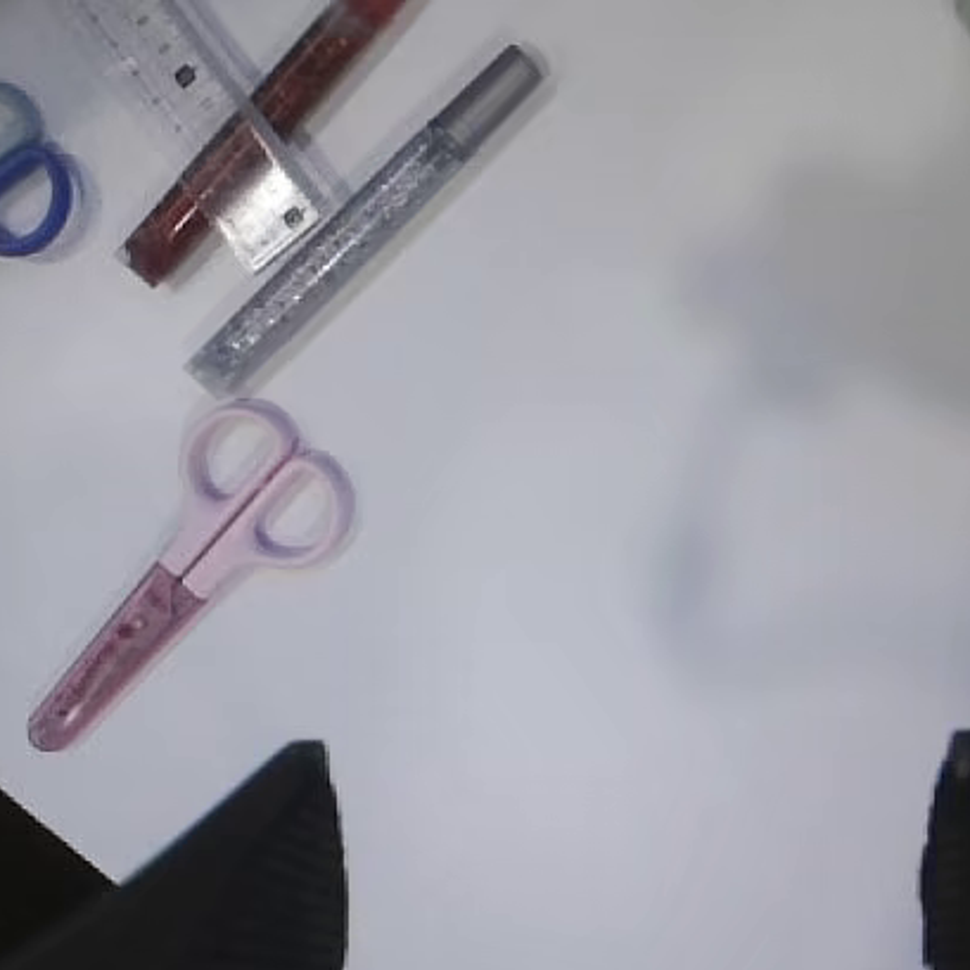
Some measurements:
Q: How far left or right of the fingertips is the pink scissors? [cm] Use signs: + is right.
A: -11.4
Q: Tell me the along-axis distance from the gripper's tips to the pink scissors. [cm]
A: 21.3
